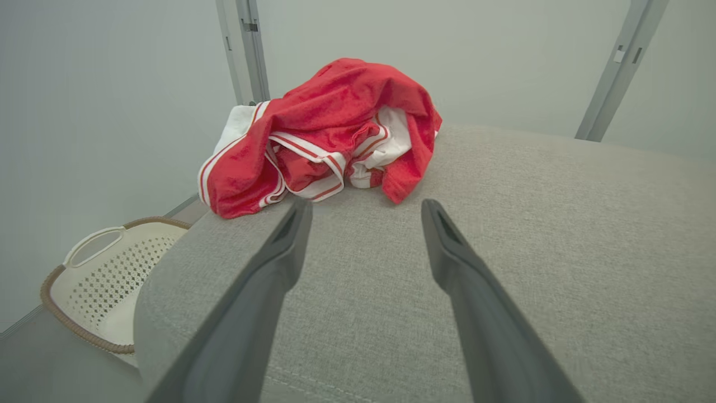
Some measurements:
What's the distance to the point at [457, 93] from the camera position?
Maybe 73.9 cm.
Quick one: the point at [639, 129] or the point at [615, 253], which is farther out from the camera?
I think the point at [639, 129].
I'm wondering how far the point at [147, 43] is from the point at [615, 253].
Straight line: 80.0 cm.
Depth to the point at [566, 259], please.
Looks like 22.8 cm.
